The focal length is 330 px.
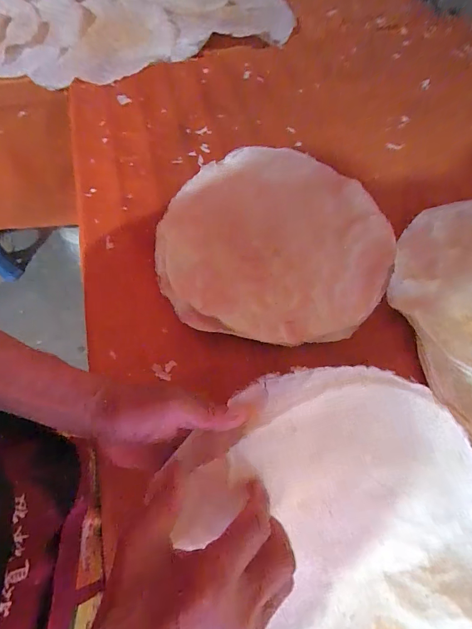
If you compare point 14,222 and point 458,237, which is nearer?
point 458,237

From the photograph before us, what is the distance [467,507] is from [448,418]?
11.7 cm

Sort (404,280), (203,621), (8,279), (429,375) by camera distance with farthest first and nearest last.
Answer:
(8,279)
(404,280)
(429,375)
(203,621)

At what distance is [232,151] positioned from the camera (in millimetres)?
605

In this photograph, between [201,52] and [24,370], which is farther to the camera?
[201,52]

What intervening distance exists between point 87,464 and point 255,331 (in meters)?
0.252

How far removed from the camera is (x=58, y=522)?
0.982ft

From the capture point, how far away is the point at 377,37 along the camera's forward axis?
0.811m

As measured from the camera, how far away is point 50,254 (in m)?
1.529

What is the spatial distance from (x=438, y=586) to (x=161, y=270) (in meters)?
0.491

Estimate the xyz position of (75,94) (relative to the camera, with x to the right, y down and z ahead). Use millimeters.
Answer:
(-362, -496, 749)

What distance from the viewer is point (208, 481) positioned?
0.257 meters

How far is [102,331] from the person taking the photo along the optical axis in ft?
1.557

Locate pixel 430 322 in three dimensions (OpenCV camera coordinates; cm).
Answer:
(27.4, 1.1, 46.7)

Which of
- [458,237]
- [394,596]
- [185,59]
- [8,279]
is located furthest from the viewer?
[8,279]

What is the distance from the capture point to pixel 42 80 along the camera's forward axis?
2.441 ft

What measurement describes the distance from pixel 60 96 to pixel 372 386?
90.2 cm

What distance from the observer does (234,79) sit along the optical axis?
0.730 m

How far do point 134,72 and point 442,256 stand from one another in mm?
762

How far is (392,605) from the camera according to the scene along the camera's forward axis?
332 mm

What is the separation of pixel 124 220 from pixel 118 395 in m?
0.382

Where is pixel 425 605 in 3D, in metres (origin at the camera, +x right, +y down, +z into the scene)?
(0.188, 0.289, 0.330)

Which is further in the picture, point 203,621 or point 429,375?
point 429,375
